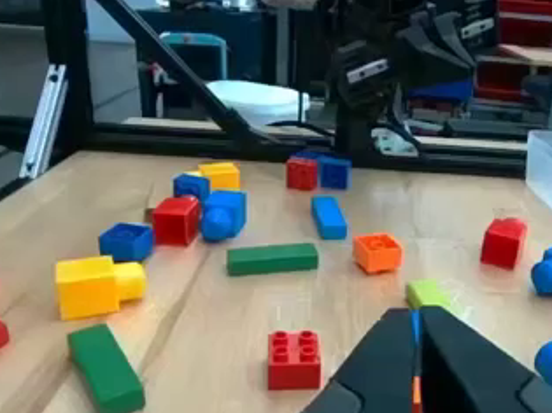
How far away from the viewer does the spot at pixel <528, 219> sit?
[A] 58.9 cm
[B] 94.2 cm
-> [A] 58.9 cm
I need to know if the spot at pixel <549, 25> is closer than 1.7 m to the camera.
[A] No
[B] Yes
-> [A] No
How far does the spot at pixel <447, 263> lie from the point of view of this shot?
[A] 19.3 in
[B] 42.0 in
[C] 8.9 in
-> [A] 19.3 in
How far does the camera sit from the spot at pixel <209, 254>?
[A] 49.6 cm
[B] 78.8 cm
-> [A] 49.6 cm
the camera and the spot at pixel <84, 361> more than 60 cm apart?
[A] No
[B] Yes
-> [A] No
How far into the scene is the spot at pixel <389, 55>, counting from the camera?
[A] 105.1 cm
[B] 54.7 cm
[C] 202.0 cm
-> [B] 54.7 cm
